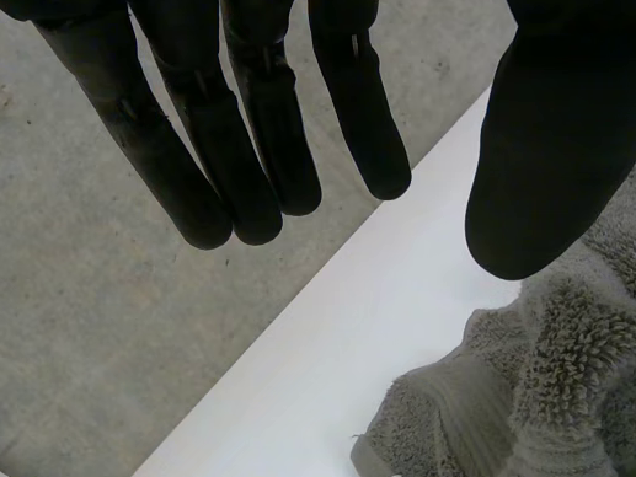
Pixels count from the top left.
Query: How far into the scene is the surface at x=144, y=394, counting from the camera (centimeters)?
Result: 61.6
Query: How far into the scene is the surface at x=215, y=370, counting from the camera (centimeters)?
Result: 63.9
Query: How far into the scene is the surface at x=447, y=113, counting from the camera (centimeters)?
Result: 73.5
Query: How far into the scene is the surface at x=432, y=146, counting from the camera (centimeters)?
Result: 73.1
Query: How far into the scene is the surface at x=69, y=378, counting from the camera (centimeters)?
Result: 58.8
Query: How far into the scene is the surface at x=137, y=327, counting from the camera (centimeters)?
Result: 60.6
